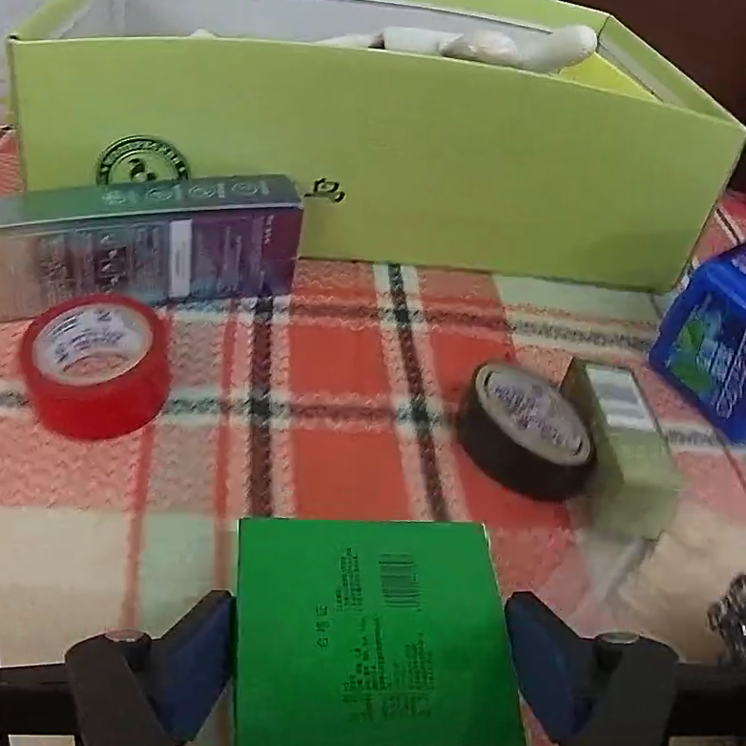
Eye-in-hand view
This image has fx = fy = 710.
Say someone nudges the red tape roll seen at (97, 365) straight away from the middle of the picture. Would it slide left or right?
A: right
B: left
B
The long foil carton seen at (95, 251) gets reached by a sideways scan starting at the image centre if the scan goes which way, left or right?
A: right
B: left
B
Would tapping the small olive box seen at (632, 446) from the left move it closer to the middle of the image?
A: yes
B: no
B
